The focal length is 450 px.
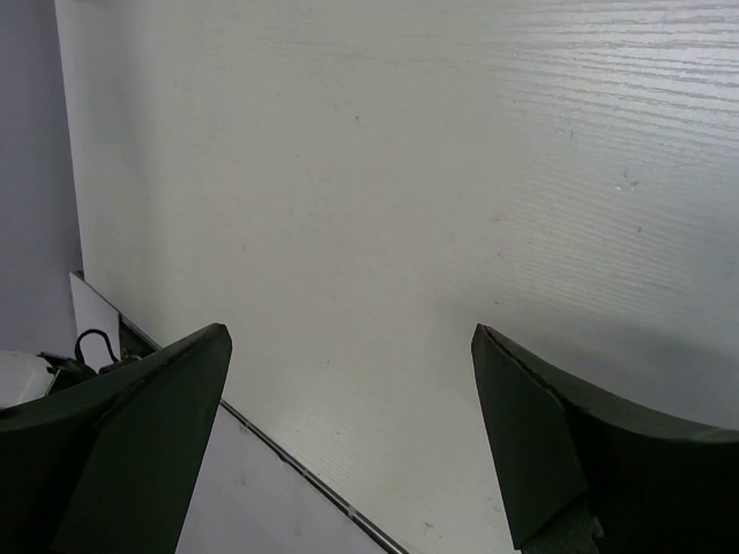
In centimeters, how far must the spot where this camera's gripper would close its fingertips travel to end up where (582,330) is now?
16.6

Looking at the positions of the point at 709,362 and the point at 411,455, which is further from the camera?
the point at 411,455

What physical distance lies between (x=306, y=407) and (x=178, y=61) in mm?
373

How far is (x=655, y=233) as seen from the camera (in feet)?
0.73

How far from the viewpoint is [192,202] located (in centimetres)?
49.7

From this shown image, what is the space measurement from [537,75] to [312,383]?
0.31m

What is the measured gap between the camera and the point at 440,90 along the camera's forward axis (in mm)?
281

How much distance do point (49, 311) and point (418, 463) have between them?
754 mm

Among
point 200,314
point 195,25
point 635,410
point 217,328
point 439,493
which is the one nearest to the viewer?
point 635,410

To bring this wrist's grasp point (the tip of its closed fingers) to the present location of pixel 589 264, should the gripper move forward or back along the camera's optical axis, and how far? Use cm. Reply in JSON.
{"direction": "forward", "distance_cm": 9.6}

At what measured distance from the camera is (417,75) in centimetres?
28.9

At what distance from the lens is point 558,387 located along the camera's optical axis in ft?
0.30

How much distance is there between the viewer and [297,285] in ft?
1.34

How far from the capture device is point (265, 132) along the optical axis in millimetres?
394

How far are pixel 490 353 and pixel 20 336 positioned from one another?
913 millimetres

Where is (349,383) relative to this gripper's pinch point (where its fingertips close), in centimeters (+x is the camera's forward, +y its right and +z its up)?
(24.2, -1.1, -7.0)

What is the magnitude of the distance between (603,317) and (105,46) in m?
0.64

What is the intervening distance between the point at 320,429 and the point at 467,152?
29.0 centimetres

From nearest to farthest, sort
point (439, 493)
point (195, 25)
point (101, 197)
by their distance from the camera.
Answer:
point (439, 493) → point (195, 25) → point (101, 197)

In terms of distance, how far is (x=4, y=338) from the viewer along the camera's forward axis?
2.491ft

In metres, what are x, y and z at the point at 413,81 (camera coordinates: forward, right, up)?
(0.291, 0.028, 0.131)

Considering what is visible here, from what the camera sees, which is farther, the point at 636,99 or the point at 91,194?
the point at 91,194

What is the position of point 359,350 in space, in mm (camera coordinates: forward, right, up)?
(374, -8, -55)

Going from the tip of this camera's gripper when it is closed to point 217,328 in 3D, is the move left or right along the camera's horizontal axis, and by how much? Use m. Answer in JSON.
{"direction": "left", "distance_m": 0.040}

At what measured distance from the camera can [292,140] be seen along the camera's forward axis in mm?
374

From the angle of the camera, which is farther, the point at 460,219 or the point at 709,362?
the point at 460,219

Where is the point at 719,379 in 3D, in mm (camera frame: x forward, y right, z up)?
(218, 171, -46)
